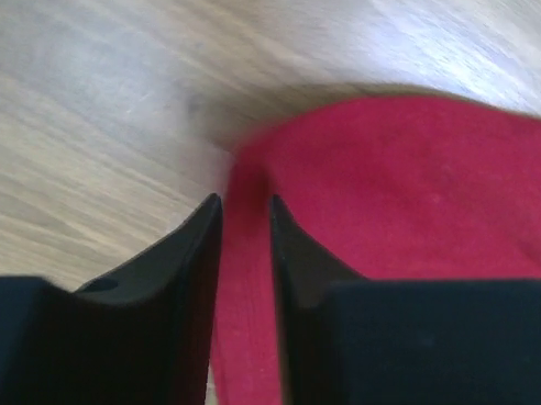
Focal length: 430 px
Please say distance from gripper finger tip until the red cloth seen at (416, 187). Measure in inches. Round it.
4
